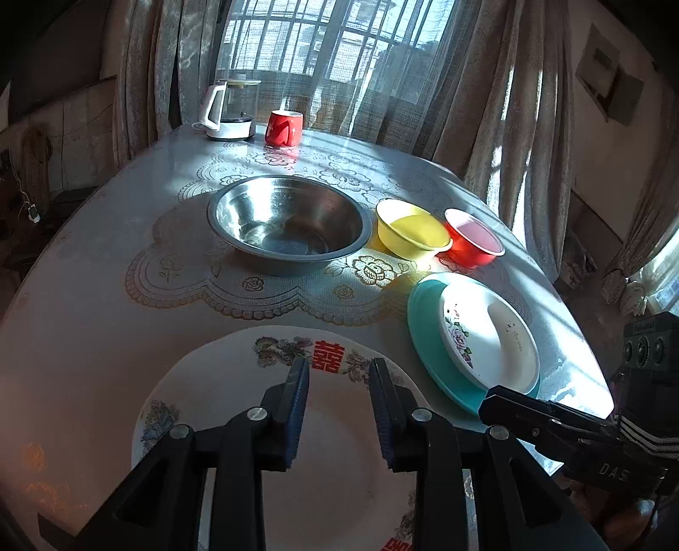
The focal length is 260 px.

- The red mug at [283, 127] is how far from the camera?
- 50.2 cm
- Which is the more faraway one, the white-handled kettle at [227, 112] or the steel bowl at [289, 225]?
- The white-handled kettle
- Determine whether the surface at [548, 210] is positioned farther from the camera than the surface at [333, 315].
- Yes
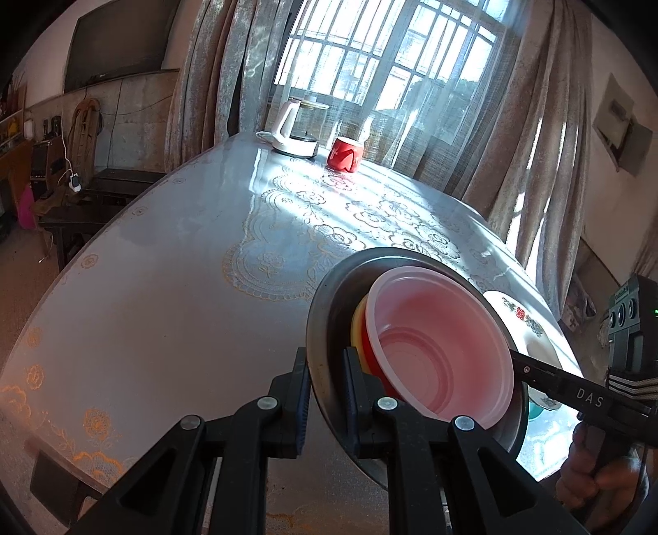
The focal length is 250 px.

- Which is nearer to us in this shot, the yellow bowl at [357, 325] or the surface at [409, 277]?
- The yellow bowl at [357, 325]
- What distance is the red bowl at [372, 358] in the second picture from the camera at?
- 11.2 cm
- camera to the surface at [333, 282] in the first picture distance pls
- 27.8 cm
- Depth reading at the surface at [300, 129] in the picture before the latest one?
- 53.8 cm
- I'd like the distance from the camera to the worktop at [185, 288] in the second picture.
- 22.9 cm
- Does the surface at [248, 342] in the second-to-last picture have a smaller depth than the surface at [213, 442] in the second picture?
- No
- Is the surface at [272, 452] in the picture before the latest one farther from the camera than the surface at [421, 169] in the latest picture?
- No
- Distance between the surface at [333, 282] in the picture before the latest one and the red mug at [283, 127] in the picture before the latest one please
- 45.3 cm
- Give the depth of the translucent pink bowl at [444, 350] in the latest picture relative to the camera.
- 17.5 cm
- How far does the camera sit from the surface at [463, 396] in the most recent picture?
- 14.8 cm
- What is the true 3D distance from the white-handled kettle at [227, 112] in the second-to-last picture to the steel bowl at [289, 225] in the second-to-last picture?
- 44.2 cm
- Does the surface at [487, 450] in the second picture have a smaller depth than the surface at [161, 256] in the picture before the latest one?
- Yes
